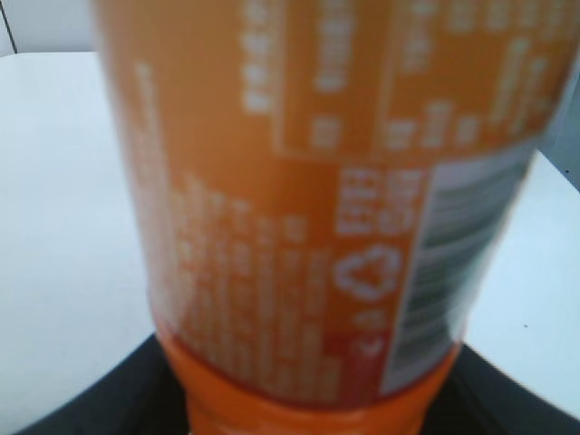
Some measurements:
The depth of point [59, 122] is 16.5 in.
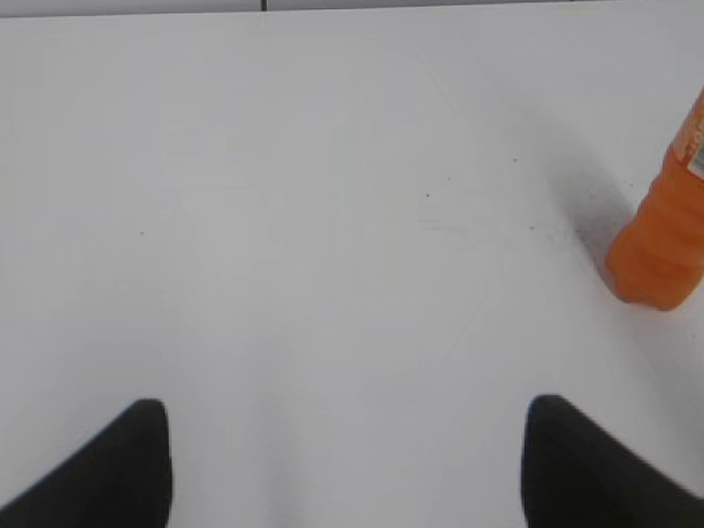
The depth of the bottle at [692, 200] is 15.9 in.
